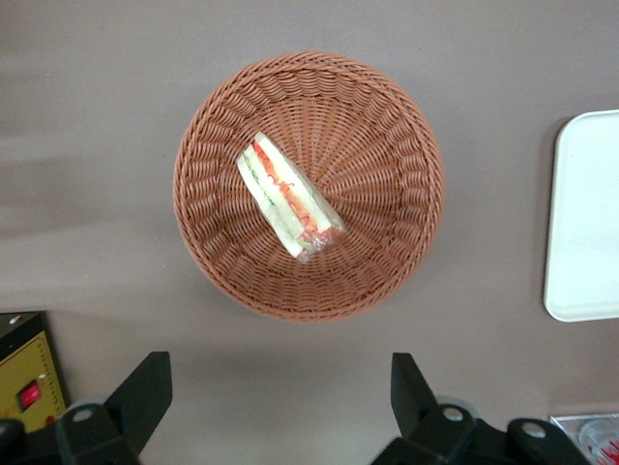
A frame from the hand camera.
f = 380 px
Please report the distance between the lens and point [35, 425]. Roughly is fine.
Approximately 0.47 m
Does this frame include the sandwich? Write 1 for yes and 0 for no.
1
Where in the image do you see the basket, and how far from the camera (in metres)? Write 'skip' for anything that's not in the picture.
[408, 144], 0.41 m
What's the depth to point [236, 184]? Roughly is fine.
Approximately 0.44 m
